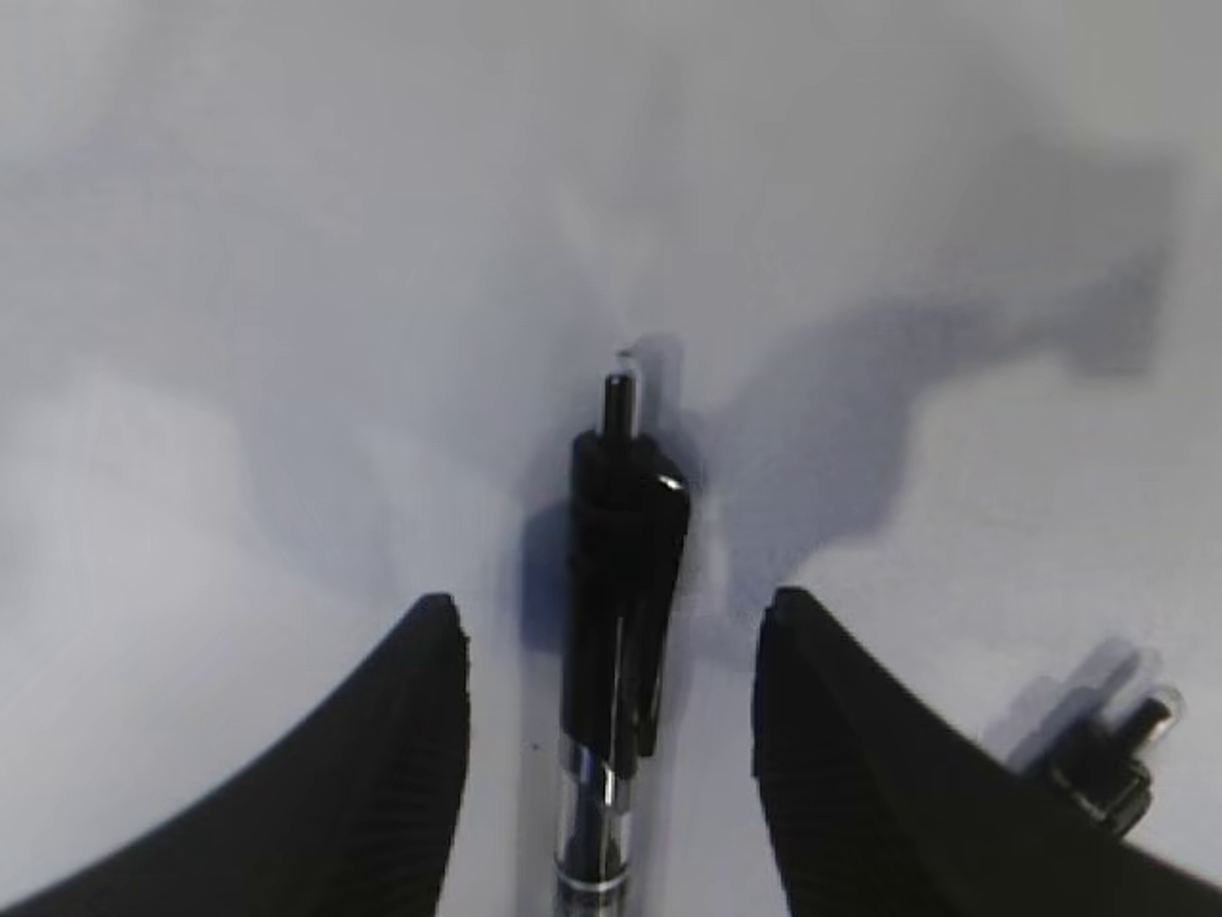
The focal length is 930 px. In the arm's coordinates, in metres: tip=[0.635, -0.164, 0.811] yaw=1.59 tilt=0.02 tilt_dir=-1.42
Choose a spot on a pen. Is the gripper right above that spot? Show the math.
Pen: pixel (631, 501)
Spot straight below the gripper: (606, 602)
Gap right in the picture ≈ 0.003 m
Gap up in the picture ≈ 0.014 m
Picture right, in the arm's axes = (cos(yaw), sin(yaw)) = (cos(1.59), sin(1.59)) = (-0.019, 1.000)
Picture up, in the arm's axes = (-sin(yaw), cos(yaw)) = (-1.000, -0.019)
Move = gap right × picture right + gap up × picture up = 0.003 × (-0.019, 1.000) + 0.014 × (-1.000, -0.019) = (-0.014, 0.003) m
Goal = tip + move = (0.635, -0.164) + (-0.014, 0.003) = (0.621, -0.161) m
Distance to move = √((-0.014)² + 0.003²) = 0.014 m
Lined up (within 0.02 m)? 0.014 < 0.02, so yes
